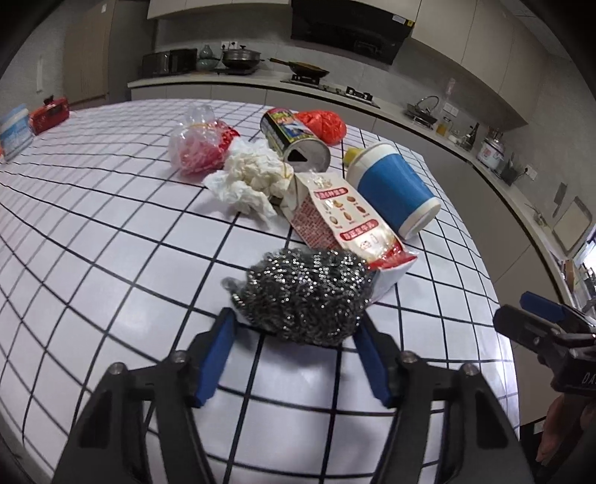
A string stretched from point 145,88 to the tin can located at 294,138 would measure 81.0 inches.
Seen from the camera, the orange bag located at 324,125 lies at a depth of 12.1 inches.
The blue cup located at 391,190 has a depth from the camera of 7.3 inches.
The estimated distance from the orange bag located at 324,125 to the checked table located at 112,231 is 12.3 inches.
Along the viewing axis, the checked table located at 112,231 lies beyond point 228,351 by 1.7 inches.
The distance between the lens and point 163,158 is 8.9 inches.
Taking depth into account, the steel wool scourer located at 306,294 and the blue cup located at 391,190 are 5.7 inches apart.
